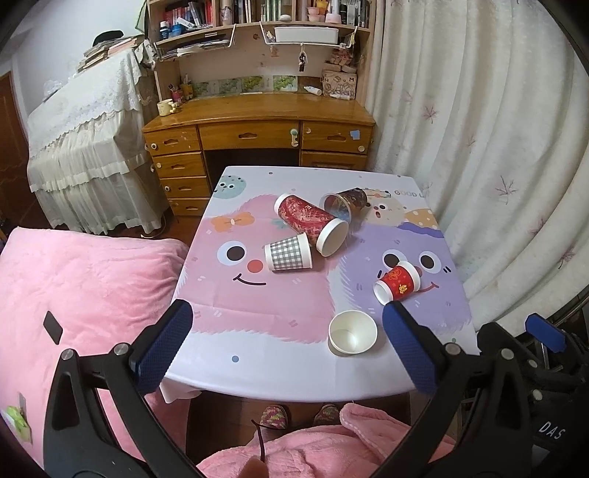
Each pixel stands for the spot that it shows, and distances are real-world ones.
range point (x=189, y=320) to point (x=218, y=407): 1025 mm
point (x=126, y=296) to point (x=272, y=278) dist: 481 mm
point (x=310, y=69)/point (x=218, y=407) closer to camera: point (x=218, y=407)
point (x=238, y=193) camera depth: 665 mm
depth at point (x=189, y=320): 102 mm
point (x=126, y=296) compared to point (x=272, y=278), nearer: point (x=272, y=278)
point (x=344, y=188) range from camera: 686 mm
